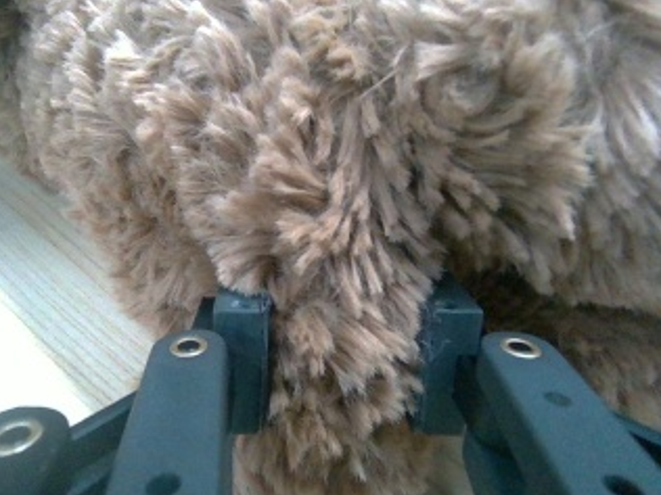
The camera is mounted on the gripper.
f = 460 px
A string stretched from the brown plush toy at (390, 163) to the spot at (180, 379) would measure 5 cm.
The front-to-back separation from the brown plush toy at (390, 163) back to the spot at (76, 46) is 2 cm.
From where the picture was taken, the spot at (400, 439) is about 8 cm away.
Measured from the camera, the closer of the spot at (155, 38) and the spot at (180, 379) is the spot at (180, 379).
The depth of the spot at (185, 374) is 6 cm.
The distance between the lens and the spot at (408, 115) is 7 cm.
